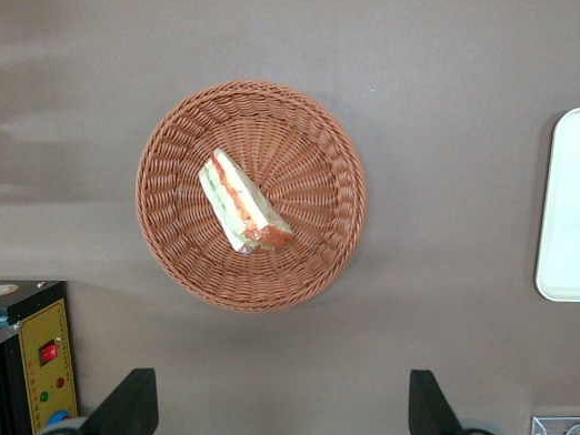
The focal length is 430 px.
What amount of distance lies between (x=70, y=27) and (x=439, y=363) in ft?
2.251

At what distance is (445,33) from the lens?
21.71 inches

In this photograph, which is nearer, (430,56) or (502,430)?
(430,56)

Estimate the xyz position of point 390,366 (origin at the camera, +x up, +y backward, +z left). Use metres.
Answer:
(-0.222, -0.620, -0.149)

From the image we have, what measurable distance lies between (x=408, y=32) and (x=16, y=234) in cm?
60.8

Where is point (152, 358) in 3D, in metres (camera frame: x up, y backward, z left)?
(-0.213, -0.649, 0.205)

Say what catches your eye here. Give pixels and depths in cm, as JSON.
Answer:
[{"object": "basket", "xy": [327, 189], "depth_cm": 58.0}, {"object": "sandwich", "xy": [242, 202], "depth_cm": 50.4}]

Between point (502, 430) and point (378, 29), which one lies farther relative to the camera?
point (502, 430)

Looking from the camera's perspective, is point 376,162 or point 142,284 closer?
point 376,162

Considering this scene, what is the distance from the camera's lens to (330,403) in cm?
63.6

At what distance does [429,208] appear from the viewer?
0.583 m

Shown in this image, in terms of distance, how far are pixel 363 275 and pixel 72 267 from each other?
1.376 ft

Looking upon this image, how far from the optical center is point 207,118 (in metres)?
0.567

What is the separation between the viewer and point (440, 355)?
0.611 meters

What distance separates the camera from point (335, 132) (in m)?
0.526

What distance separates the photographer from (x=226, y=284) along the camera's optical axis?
59.4 centimetres

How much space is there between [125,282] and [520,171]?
1.892ft

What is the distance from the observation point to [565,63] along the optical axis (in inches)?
21.36
